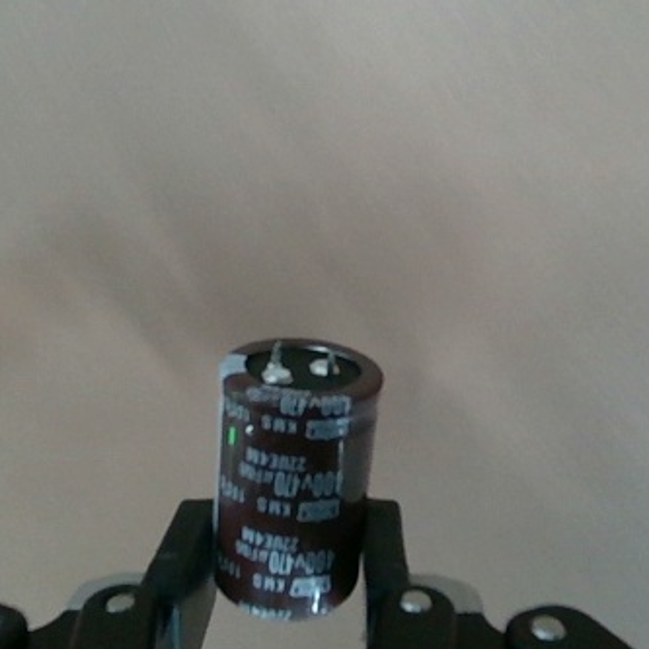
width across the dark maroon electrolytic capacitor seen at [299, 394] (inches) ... 1.1
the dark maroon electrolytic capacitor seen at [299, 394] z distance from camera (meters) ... 0.131
